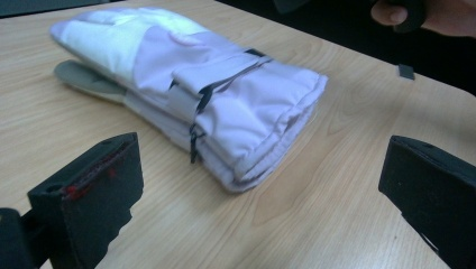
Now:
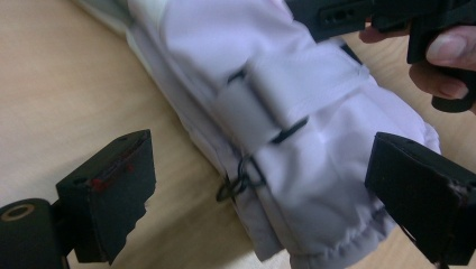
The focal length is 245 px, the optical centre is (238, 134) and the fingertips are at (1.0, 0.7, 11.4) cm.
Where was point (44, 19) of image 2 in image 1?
[76, 109]
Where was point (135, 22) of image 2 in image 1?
[126, 90]
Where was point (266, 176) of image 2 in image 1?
[204, 129]
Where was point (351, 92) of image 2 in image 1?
[248, 69]
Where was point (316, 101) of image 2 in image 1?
[215, 78]
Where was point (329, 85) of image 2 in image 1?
[229, 70]
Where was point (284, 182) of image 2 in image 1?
[212, 126]
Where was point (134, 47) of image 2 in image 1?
[129, 105]
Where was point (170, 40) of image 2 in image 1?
[139, 85]
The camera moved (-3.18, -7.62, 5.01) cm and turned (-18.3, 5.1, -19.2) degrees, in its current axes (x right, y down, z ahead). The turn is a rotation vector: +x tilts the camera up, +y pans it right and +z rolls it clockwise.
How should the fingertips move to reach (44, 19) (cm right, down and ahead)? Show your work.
In image 1: (76, 109)
Lens distortion: small
Corrected for the turn = (76, 109) rotated by (18.3, -5.1, 19.2) degrees = (53, -50)
Shift in y = -50 - 19 = -69 px
Pixels from centre = -50 - 134 = -184 px
Depth = (focal length * move down - pixels from centre * move ahead) / shift = (245 * (-7.62) - (-184) * 5.01) / (-69) = (-1866.9 - (-921.84)) / (-69) = -945.06 / (-69) = 13.7 cm
Right of the camera ~ -11.0 cm
Down from the camera ~ -6.5 cm
Offset = (right, down, depth) - fingertips = (-11.0, -6.5, 13.7) - (1.0, 0.7, 11.4) = (-12.0, -7.2, 2.3) cm
Is that point where the fingertips would close? no
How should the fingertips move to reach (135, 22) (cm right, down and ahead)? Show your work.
In image 1: (126, 90)
Lens distortion: small
Corrected for the turn = (126, 90) rotated by (18.3, -5.1, 19.2) degrees = (119, -50)
Shift in y = -50 - 22 = -72 px
Pixels from centre = -50 - 134 = -184 px
Depth = (focal length * move down - pixels from centre * move ahead) / shift = (245 * (-7.62) - (-184) * 5.01) / (-72) = (-1866.9 - (-921.84)) / (-72) = -945.06 / (-72) = 13.1 cm
Right of the camera = (x - centre x) * depth / focal length = (135 - 238) * 13.1 / 245 = -5.5 cm
Down from the camera = (y - centre y) * depth / focal length = (22 - 134) * 13.1 / 245 = -6.0 cm
Offset = (right, down, depth) - fingertips = (-5.5, -6.0, 13.1) - (1.0, 0.7, 11.4) = (-6.5, -6.7, 1.7) cm
Is that point where the fingertips would close? no
